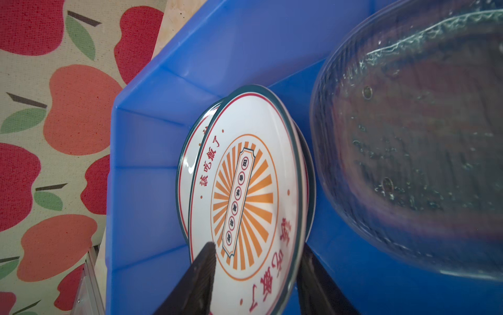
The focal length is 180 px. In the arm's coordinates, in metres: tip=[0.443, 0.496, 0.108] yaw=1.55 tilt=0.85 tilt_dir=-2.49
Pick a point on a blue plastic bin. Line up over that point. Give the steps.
Blue plastic bin: at (245, 42)
Spot straight below the gripper: (271, 239)
Offset right in the image: about -0.014 m
Offset up in the image: about 0.131 m
Image right, in the arm's axes = (cos(yaw), sin(yaw)) = (cos(1.55), sin(1.55)) = (0.021, 1.000)
Image up, in the arm's axes = (-sin(yaw), cos(yaw)) = (-1.000, 0.021)
Move = offset right * image right + offset up * image up = -0.014 * (0.021, 1.000) + 0.131 * (-1.000, 0.021) = (-0.131, -0.011) m
Target = tip + move = (0.443, 0.496) + (-0.131, -0.011) = (0.312, 0.485) m
Distance to move = sqrt((-0.131)^2 + (-0.011)^2) = 0.131 m
Lined up before the move (within 0.02 m)? 0.131 >= 0.02, so no
